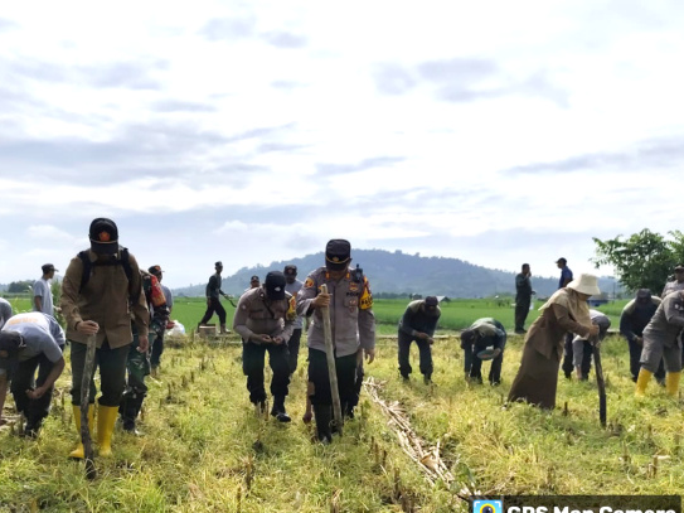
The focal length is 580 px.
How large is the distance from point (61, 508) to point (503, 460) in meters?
3.62

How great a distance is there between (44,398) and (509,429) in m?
4.82

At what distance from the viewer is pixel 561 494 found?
4568 millimetres

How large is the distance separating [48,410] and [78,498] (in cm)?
196

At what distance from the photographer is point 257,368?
678 centimetres

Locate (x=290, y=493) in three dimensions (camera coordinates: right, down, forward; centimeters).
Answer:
(-41, 187, 460)

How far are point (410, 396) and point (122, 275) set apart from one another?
182 inches

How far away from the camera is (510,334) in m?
16.1

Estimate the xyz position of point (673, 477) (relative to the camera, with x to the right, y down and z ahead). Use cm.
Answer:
(283, 189, 500)

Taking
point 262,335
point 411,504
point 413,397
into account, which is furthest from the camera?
point 413,397

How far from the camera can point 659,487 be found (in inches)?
185

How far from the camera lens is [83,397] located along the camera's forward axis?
4.79 meters

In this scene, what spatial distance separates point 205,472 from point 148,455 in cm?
84

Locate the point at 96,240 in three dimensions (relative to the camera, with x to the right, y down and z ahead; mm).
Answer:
(-2075, -137, 4923)

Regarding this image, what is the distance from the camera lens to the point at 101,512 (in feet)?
14.0

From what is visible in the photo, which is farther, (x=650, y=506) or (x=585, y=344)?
(x=585, y=344)

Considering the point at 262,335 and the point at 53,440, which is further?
the point at 262,335

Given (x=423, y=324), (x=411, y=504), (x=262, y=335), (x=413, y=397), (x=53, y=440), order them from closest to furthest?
1. (x=411, y=504)
2. (x=53, y=440)
3. (x=262, y=335)
4. (x=413, y=397)
5. (x=423, y=324)

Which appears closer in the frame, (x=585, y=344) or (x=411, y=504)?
(x=411, y=504)

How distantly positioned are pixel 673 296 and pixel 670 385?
1311 mm

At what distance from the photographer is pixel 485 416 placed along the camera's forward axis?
21.5 feet

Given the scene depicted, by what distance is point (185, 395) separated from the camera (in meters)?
7.84

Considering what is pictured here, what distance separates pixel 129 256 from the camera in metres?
5.25
